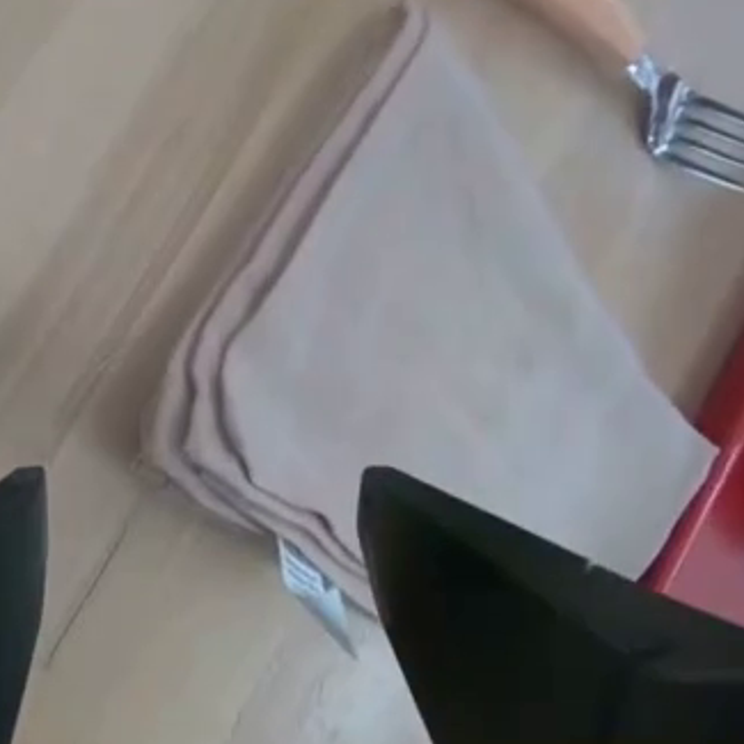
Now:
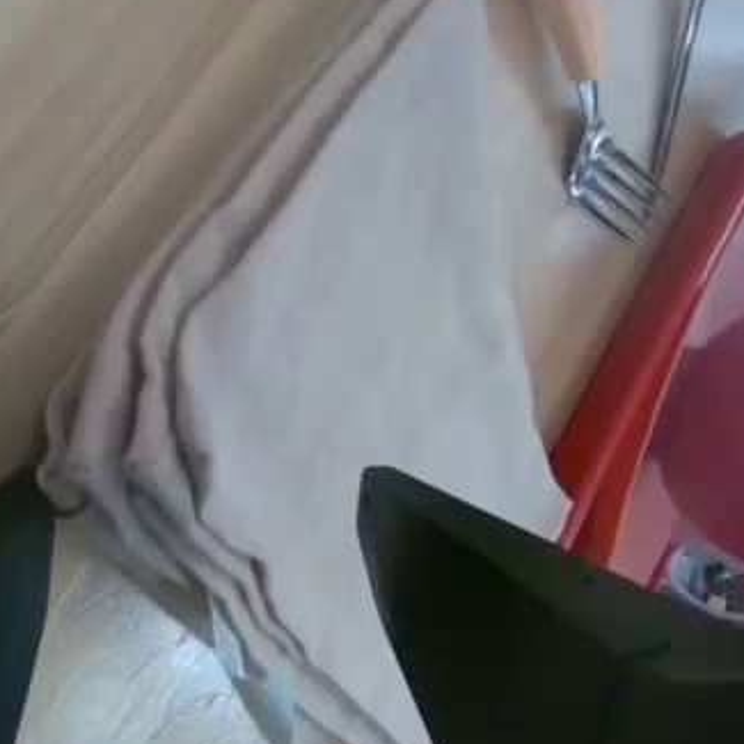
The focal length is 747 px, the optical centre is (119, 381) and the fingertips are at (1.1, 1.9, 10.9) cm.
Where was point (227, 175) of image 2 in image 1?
[248, 244]
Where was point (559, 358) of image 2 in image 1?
[688, 308]
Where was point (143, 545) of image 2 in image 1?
[218, 507]
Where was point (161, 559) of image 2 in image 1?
[235, 516]
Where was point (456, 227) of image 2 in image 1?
[493, 226]
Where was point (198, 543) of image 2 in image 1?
[259, 504]
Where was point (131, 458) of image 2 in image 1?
[187, 449]
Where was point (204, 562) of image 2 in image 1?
[271, 517]
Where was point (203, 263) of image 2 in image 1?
[235, 310]
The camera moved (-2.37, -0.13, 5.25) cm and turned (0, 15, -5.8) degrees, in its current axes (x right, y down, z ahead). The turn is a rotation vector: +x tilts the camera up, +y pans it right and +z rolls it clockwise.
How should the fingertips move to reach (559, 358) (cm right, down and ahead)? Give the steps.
Match in image 1: (688, 308)
Lens distortion: small
Corrected for the turn = (688, 308) rotated by (0, -15, 5.8) degrees = (429, 359)
Shift in x = 429 - 559 = -130 px
Pixels from centre = 429 - 119 = 310 px
Depth = (focal length × move right - pixels from centre × move ahead) / shift = (747 × (-2.37) - 310 × 5.25) / (-130) = (-1770.39 - 1627.5) / (-130) = -3397.89 / (-130) = 26.1 cm
Right of the camera ≈ 15.5 cm
Down from the camera ≈ -0.8 cm
From the fingertips = (right, down, depth) - fingertips = (15.5, -0.8, 26.1) - (1.1, 1.9, 10.9) = (14.4, -2.7, 15.2) cm
Is that point where the fingertips would close? no
